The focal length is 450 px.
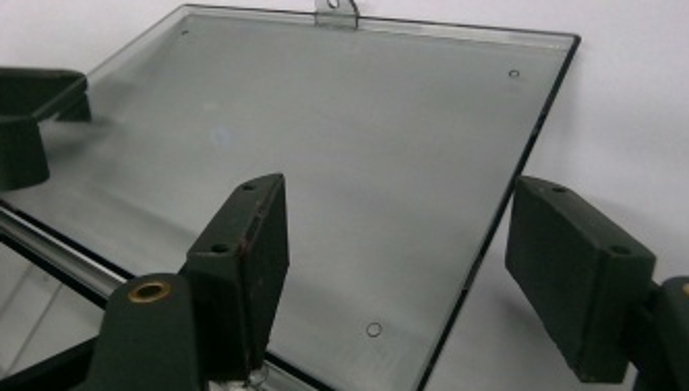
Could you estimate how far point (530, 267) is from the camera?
0.288ft

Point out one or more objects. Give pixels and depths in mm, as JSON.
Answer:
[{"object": "lid", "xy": [338, 152], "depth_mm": 156}]

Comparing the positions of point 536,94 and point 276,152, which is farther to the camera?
point 276,152

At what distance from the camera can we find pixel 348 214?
0.474 ft

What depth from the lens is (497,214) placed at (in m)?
0.126

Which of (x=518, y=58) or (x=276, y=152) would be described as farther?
(x=276, y=152)

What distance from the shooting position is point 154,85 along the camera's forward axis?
0.697ft

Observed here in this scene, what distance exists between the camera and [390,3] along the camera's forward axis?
17.6cm

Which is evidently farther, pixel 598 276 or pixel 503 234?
pixel 503 234

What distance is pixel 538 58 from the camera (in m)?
0.141

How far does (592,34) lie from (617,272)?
102 millimetres

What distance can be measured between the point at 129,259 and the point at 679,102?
0.188 metres

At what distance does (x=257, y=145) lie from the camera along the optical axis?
0.172 metres

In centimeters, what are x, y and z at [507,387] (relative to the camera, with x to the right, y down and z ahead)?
(4.0, 4.7, 10.8)

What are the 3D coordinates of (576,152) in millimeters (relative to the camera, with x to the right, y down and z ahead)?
(66, -12, 124)

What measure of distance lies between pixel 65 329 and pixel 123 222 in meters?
0.044

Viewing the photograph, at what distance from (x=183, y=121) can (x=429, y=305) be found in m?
0.132

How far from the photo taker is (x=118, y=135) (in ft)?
0.680
